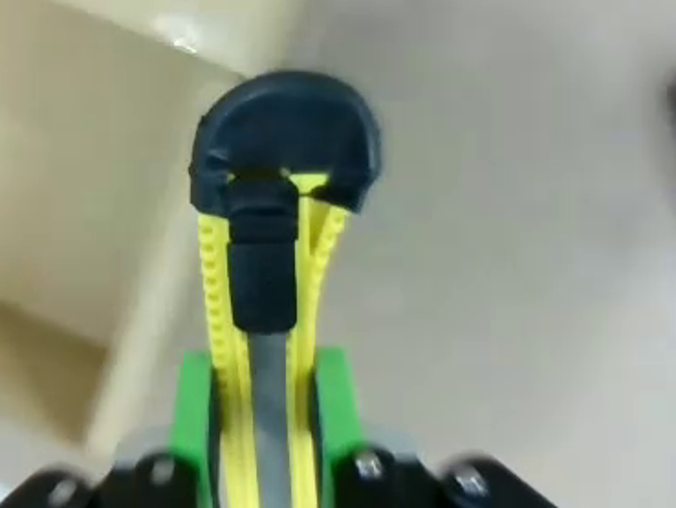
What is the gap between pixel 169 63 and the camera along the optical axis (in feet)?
0.982

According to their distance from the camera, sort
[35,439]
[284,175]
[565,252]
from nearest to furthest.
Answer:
[284,175] < [35,439] < [565,252]

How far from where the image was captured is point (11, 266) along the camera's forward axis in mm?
330

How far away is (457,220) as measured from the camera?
340 millimetres

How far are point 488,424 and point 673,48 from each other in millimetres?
239

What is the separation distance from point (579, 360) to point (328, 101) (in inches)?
12.49

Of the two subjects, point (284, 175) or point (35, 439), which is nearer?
point (284, 175)

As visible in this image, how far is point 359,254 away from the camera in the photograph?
0.342 m

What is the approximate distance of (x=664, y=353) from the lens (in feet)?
1.256

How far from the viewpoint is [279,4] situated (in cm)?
21.8

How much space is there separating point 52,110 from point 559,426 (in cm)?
34.7

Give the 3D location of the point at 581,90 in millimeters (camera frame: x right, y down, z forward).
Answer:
(127, -81, 320)

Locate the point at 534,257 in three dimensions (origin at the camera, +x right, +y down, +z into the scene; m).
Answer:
(0.107, 0.003, 0.351)

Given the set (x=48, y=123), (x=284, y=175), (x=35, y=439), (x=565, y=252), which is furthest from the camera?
(x=565, y=252)

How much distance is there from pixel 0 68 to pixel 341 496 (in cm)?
28.6

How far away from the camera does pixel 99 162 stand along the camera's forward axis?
314 mm

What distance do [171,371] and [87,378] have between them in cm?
5.2

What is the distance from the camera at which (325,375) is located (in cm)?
13.2

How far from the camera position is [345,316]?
0.354 metres

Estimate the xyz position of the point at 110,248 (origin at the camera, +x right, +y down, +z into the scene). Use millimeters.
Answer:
(-118, -2, 331)

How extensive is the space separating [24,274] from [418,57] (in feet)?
0.775

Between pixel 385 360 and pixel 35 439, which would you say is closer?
pixel 35 439

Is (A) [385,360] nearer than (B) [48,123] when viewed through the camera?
No
